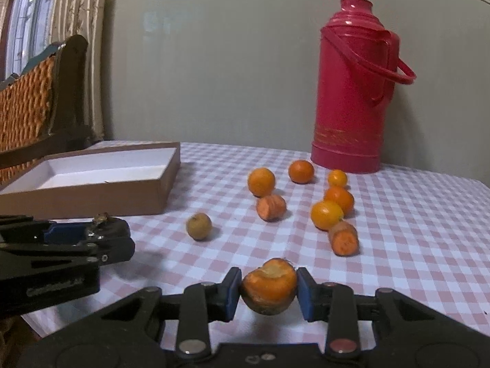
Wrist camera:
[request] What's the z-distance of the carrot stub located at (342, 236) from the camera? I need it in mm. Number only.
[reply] 232
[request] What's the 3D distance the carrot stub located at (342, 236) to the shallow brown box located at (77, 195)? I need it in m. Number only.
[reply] 0.316
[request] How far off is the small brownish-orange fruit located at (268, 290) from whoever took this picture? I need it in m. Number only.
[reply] 0.122
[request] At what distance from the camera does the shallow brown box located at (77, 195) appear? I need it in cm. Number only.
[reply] 25.8
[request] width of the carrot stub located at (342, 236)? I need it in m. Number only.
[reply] 0.028
